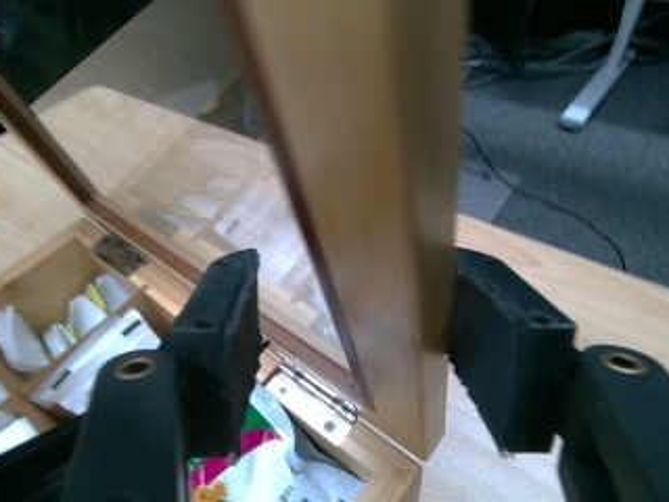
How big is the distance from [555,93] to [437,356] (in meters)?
1.761

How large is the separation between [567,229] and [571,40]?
1.005m

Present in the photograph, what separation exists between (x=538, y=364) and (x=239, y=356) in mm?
48

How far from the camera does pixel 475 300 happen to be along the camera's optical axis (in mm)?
84

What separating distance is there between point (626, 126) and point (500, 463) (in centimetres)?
153.7

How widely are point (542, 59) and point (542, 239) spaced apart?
0.909 m

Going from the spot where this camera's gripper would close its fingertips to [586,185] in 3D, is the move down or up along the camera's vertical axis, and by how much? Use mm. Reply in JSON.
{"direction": "up", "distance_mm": 189}

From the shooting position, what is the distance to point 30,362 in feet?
0.715

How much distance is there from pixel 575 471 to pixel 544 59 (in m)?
1.956

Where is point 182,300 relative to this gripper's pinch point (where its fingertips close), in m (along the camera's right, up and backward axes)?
(-0.075, -0.017, -0.098)

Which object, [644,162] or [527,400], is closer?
[527,400]

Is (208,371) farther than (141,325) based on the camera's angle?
No

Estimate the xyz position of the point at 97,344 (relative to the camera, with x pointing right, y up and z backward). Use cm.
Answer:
(-10.9, -4.3, -20.3)

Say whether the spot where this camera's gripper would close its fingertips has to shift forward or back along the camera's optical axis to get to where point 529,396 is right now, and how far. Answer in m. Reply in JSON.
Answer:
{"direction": "back", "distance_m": 0.039}

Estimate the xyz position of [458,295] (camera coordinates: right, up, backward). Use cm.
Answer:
(2.4, -0.9, -9.0)

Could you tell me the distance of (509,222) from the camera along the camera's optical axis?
1.217 m

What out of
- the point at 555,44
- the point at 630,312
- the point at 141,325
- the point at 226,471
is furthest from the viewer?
the point at 555,44

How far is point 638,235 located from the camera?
114.5cm

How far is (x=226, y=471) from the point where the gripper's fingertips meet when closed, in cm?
10.8

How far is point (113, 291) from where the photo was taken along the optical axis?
24.9 cm

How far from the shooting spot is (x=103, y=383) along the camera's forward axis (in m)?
0.061

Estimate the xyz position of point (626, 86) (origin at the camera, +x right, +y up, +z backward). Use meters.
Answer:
(0.986, 0.557, -1.574)

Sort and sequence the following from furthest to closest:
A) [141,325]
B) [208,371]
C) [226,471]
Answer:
[141,325] → [226,471] → [208,371]

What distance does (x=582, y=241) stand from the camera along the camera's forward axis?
115.1 cm

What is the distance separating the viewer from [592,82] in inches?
61.00

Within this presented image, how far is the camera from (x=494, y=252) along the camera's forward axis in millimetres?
308

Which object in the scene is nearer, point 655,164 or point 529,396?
point 529,396
